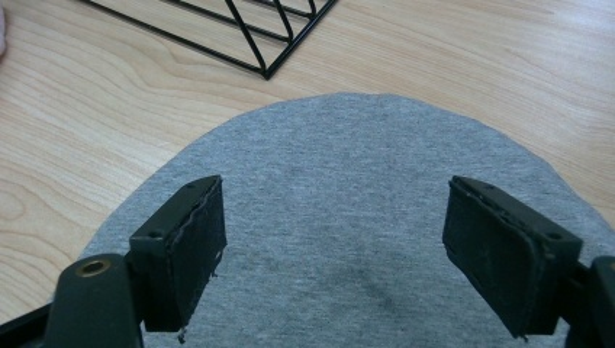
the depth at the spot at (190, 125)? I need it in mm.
177 millimeters.

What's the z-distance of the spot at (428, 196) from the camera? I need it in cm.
15.0 centimeters.

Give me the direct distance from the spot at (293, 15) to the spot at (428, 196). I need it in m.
0.161 meters.

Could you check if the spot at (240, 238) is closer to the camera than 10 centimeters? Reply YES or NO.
NO.

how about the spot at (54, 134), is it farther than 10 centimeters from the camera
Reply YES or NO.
YES.

